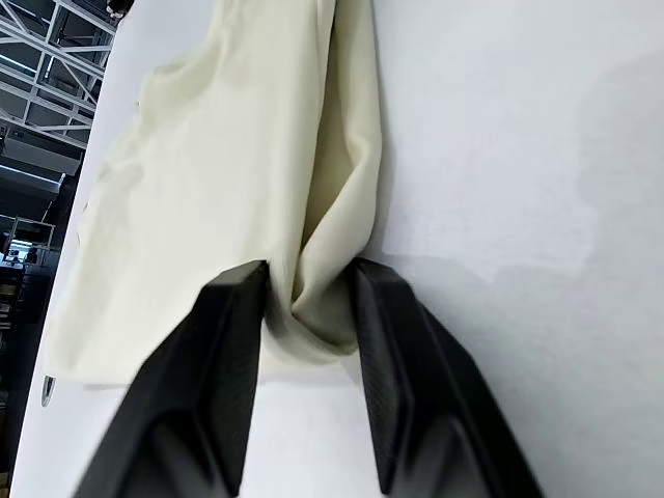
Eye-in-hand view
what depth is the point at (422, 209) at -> Roughly 9.1 centimeters.
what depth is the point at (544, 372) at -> Roughly 6.7 centimeters.
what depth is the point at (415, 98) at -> Roughly 10.1 centimeters.
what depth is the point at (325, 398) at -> Roughly 9.7 centimeters.
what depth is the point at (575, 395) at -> Roughly 6.4 centimeters.
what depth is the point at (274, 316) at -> Roughly 8.7 centimeters.
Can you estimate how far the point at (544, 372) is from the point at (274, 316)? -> Roughly 6.5 centimeters.
